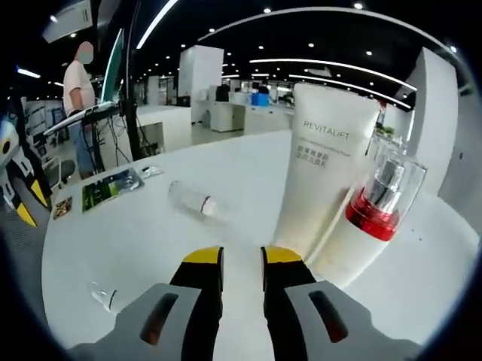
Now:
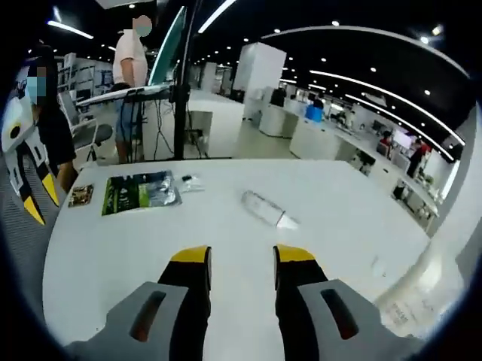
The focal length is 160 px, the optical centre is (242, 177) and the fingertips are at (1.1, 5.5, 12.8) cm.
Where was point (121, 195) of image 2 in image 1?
[95, 194]
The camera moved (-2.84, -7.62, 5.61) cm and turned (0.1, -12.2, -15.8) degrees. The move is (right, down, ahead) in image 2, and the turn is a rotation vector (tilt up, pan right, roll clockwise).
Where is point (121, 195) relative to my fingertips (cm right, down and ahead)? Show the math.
In image 1: (95, 194)
Lens distortion: too large to triangulate
Depth by eye ≈ 23.9 cm
Right of the camera ≈ -23.0 cm
Down from the camera ≈ 3.4 cm
From the fingertips = (right, down, depth) − fingertips = (-23.0, 3.4, 23.9) − (1.1, 5.5, 12.8) = (-24.1, -2.1, 11.1) cm
Would closing now pinch that exact spot? no
